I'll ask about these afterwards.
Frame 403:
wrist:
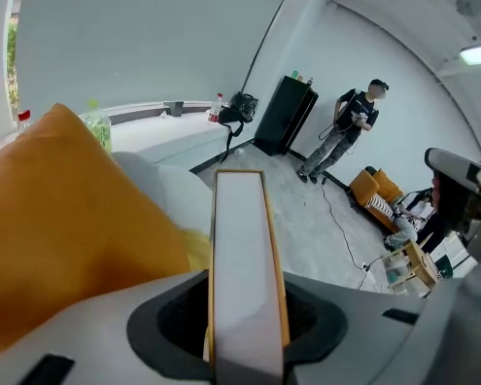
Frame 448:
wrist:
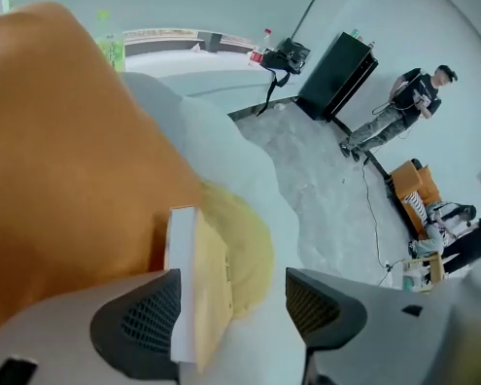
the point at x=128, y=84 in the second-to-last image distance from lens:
452mm
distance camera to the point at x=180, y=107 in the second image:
360mm
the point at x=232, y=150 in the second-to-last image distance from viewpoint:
1552mm
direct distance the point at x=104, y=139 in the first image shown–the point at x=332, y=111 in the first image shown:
2679mm
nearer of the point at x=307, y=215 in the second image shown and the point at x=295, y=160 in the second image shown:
the point at x=307, y=215 in the second image shown
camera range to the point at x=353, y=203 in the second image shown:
1104mm
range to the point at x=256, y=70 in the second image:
672mm
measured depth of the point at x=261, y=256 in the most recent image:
370mm
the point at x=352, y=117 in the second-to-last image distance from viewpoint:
1360mm
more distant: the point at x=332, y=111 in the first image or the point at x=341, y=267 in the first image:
the point at x=332, y=111 in the first image
